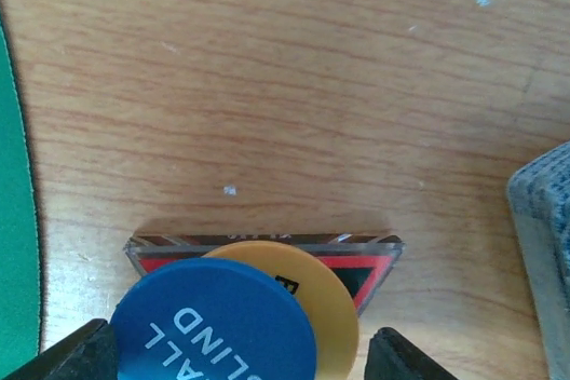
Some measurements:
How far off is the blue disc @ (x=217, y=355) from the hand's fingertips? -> 0.8 centimeters
